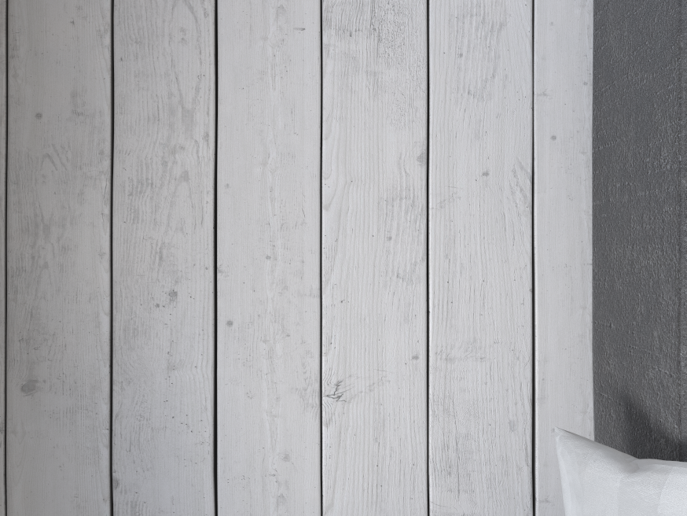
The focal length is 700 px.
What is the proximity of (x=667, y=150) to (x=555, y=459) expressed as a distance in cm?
55

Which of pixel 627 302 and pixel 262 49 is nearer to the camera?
pixel 627 302

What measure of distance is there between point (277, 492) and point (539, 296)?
21.1 inches

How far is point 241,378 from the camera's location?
1143 mm

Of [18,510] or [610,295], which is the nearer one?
[610,295]

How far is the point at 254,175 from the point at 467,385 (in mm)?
490

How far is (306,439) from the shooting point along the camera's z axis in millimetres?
1149

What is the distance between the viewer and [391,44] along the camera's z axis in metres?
1.14

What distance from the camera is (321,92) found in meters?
1.16

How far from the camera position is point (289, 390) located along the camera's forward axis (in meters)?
1.15

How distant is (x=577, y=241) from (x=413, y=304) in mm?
288

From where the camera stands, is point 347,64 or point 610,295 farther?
point 347,64

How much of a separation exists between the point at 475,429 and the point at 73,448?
66cm

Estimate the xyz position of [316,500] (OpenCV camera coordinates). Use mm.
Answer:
(-45, 397, 1152)

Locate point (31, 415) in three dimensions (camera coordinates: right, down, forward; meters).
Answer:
(-0.51, 0.26, 1.13)

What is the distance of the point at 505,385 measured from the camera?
3.80 ft

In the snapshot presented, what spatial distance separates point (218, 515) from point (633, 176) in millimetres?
824

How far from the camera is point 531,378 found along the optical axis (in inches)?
45.6

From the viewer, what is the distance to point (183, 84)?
1.13 meters

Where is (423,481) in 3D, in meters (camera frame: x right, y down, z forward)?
(0.13, 0.37, 1.16)

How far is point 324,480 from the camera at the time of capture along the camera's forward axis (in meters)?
1.15
